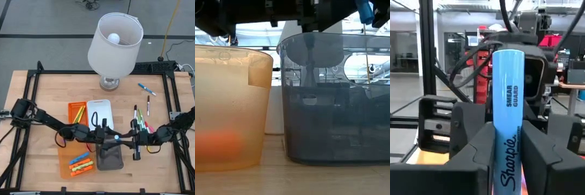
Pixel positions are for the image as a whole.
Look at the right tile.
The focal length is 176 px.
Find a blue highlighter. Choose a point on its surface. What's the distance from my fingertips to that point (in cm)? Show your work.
Where the fingertips would meet: pixel (504, 128), depth ≈ 10.9 cm
Blue highlighter: pixel (506, 130), depth ≈ 9.2 cm
Forward = object depth - fingertip depth = 9.2 - 10.9 = -1.7 cm
Right of the fingertips ≈ 0.0 cm
Down from the fingertips ≈ -0.2 cm
Straight-line distance = sqrt(forward^2 + right^2 + down^2) = sqrt((-1.7)^2 + 0.0^2 + (-0.2)^2) = 1.7 cm
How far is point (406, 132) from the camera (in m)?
2.392
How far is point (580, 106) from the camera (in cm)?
349.9
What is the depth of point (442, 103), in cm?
18.5
